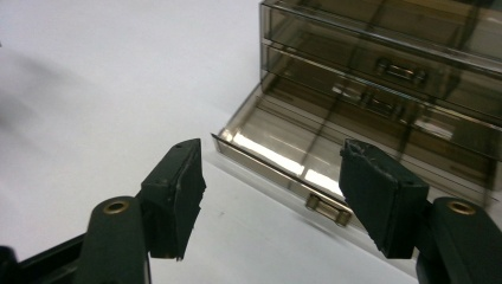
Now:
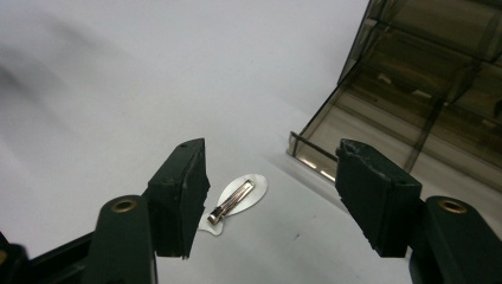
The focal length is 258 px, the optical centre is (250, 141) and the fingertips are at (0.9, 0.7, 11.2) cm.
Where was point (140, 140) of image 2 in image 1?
[99, 153]
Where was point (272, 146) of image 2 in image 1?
[205, 145]
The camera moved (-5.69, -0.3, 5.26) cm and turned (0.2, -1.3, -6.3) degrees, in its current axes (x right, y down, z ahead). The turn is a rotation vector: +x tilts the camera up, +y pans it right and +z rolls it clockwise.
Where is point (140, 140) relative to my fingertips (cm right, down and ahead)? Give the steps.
Match in image 1: (99, 153)
Lens distortion: small
Corrected for the turn = (99, 153) rotated by (-0.2, 1.3, 6.3) degrees = (106, 138)
Parallax in x = 106 - 140 = -34 px
Pixels from centre = 106 - 250 = -144 px
Depth = (focal length · move right - pixels from centre · move ahead) / parallax = (258 · (-5.69) - (-144) · 5.26) / (-34) = (-1468.02 - (-757.44)) / (-34) = -710.58 / (-34) = 20.9 cm
Right of the camera = (x - centre x) · depth / focal length = (140 - 250) · 20.9 / 258 = -8.9 cm
Down from the camera = (y - centre y) · depth / focal length = (140 - 141) · 20.9 / 258 = -0.1 cm
From the fingertips = (right, down, depth) - fingertips = (-8.9, -0.1, 20.9) - (0.9, 0.7, 11.2) = (-9.8, -0.8, 9.7) cm
Between the fingers? no
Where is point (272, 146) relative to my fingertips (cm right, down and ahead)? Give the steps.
Match in image 1: (205, 145)
Lens distortion: small
Corrected for the turn = (205, 145) rotated by (-0.2, 1.3, 6.3) degrees = (211, 141)
Parallax in x = 211 - 272 = -61 px
Pixels from centre = 211 - 250 = -39 px
Depth = (focal length · move right - pixels from centre · move ahead) / parallax = (258 · (-5.69) - (-39) · 5.26) / (-61) = (-1468.02 - (-205.14)) / (-61) = -1262.88 / (-61) = 20.7 cm
Right of the camera = (x - centre x) · depth / focal length = (272 - 250) · 20.7 / 258 = 1.8 cm
Down from the camera = (y - centre y) · depth / focal length = (146 - 141) · 20.7 / 258 = 0.4 cm
From the fingertips = (right, down, depth) - fingertips = (1.8, 0.4, 20.7) - (0.9, 0.7, 11.2) = (0.9, -0.3, 9.5) cm
Between the fingers? no
